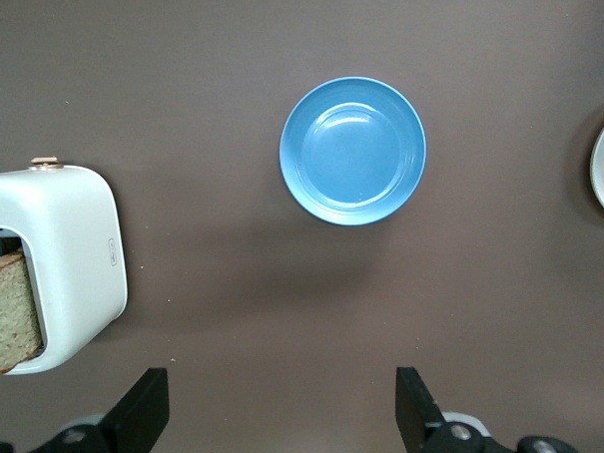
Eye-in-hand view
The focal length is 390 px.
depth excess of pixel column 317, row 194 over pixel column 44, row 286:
13 centimetres
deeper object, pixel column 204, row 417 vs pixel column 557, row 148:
pixel column 204, row 417
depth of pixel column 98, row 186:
52 centimetres
